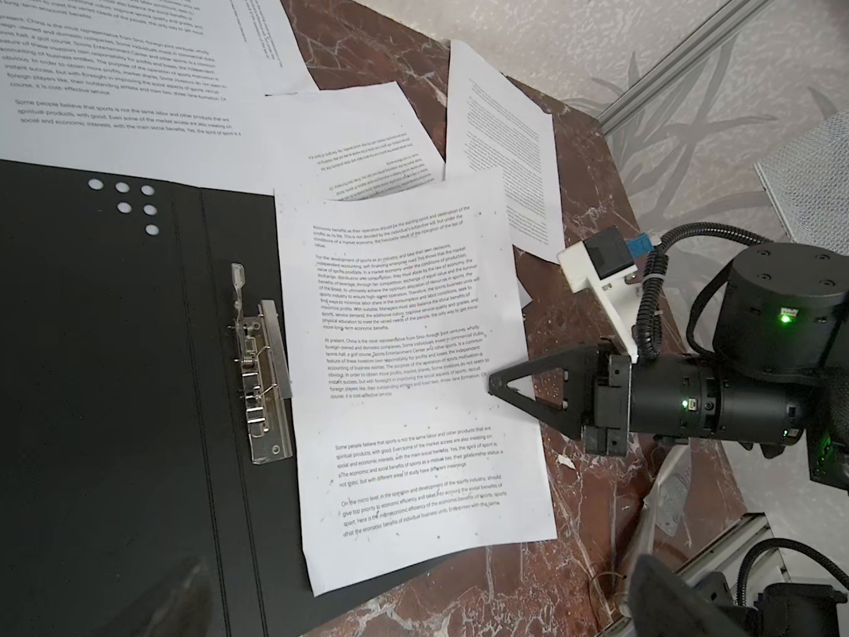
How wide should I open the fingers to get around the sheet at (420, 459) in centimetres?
approx. 17.6 cm

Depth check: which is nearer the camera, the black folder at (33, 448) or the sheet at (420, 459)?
the black folder

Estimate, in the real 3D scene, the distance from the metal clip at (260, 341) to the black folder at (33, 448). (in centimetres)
approx. 13.3 cm

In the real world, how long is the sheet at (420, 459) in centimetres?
approx. 30.0 cm

